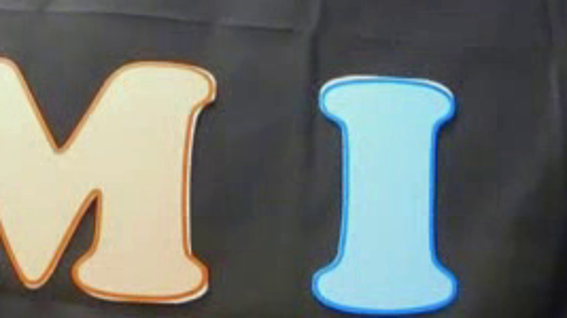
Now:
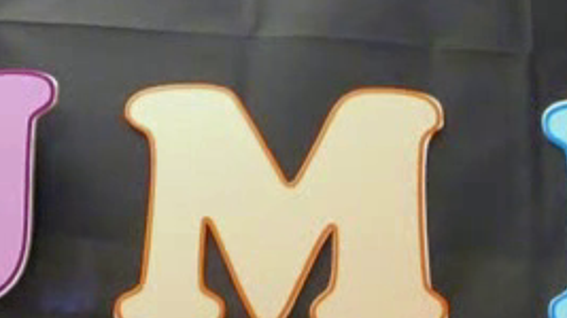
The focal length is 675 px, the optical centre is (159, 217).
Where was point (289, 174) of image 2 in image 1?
[60, 141]
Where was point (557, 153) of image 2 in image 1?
[332, 129]
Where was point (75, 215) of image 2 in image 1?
out of view
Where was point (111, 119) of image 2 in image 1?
out of view
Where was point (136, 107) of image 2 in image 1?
out of view
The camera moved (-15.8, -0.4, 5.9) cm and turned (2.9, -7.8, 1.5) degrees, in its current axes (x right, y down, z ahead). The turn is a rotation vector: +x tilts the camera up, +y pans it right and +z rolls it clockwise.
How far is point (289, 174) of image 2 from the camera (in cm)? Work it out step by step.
Match in image 1: (60, 141)
Lens distortion: too large to triangulate
Depth: about 74.5 cm
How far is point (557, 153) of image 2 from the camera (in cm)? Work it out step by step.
Match in image 1: (332, 129)
Lens distortion: too large to triangulate
Depth: about 68.2 cm
